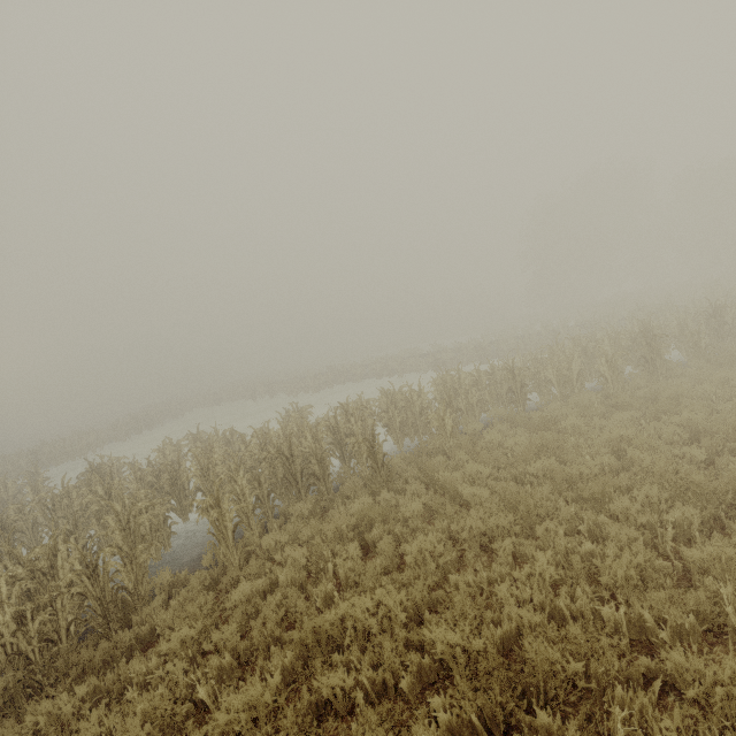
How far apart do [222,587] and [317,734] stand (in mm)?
3024

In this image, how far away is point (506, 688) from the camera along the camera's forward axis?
3.23 metres

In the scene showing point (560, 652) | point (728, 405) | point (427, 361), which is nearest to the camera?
point (560, 652)

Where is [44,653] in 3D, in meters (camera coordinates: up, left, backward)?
(-3.98, 4.51, -5.12)

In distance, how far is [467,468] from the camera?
25.1ft

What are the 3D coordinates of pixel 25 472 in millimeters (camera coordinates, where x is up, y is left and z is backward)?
(-4622, 15195, -16344)

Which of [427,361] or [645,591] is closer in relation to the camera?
[645,591]

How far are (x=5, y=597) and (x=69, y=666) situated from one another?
1299 mm

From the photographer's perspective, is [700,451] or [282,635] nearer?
[282,635]

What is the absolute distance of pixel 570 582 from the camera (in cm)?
435

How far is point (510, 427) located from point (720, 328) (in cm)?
969

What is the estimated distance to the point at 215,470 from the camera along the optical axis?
9.28 meters

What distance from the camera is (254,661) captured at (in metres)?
4.79

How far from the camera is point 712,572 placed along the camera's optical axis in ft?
13.5

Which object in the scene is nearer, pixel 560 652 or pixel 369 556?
pixel 560 652

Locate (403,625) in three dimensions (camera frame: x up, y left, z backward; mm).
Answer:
(-3206, -437, -4590)

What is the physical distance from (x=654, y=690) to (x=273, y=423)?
22040 mm

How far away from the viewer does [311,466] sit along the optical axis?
8.88 meters

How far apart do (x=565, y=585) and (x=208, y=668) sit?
4462mm

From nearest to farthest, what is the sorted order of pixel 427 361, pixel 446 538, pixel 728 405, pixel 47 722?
pixel 47 722
pixel 446 538
pixel 728 405
pixel 427 361

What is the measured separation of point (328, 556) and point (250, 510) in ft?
7.84

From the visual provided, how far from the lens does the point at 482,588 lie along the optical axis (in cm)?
500

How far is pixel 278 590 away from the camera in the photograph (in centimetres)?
555
